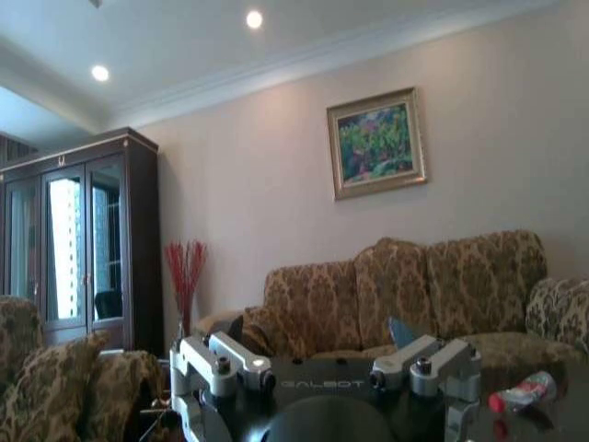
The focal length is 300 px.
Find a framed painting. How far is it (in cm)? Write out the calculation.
Location: (375, 133)
Edge pixels: (331, 149), (421, 137)
Span in the image = √((421 - 331)² + (149 - 137)²) = 91 px
Physical span ≈ 78.5 cm
Distance = focal length · physical span / span in the image = 300 · 78.5 / 91 = 258.8 cm
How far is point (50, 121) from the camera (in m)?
2.968
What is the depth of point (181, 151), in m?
3.126
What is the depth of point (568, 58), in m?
2.375
